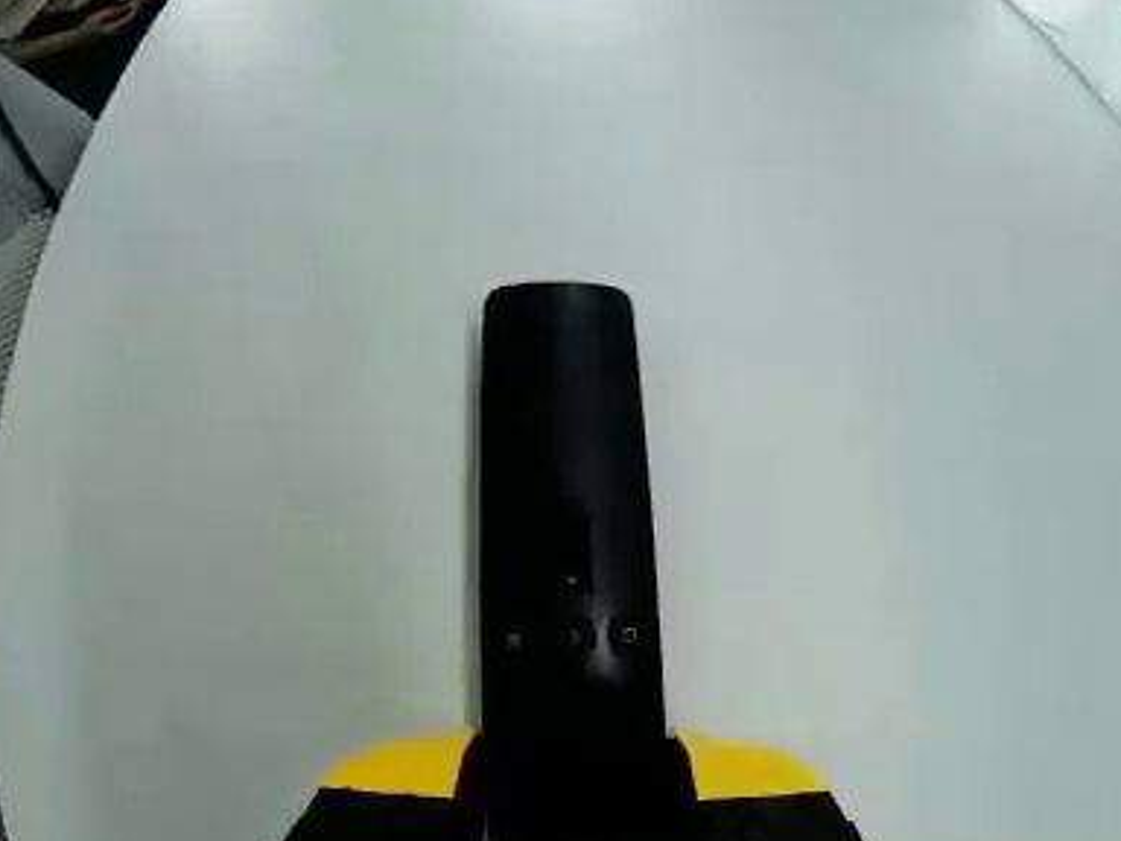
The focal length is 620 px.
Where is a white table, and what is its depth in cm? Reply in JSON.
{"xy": [874, 197], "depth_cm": 18.1}
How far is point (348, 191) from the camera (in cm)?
17.8
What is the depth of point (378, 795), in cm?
8.0
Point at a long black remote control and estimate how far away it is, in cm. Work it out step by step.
Location: (570, 582)
Opposite edges: (479, 615), (657, 610)
Apparent span = √((657 − 479)² + (615 − 610)²) = 178 px
Physical span ≈ 3.7 cm
Depth = focal length × physical span ÷ apparent span = 620 × 3.7 ÷ 178 = 12.9 cm
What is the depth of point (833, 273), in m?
0.17
